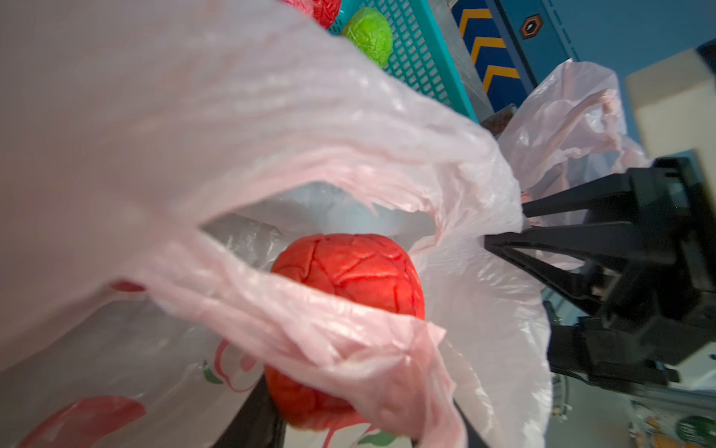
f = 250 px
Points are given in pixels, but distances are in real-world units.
Going straight from the spot at (606, 179) to the spot at (639, 262) covers 2.6in.
The spot at (118, 372) has a depth from the camera of 6.7in.
The spot at (509, 71) sits 25.9in from the camera.
The distance from the camera to the spot at (639, 262) is 5.3in.
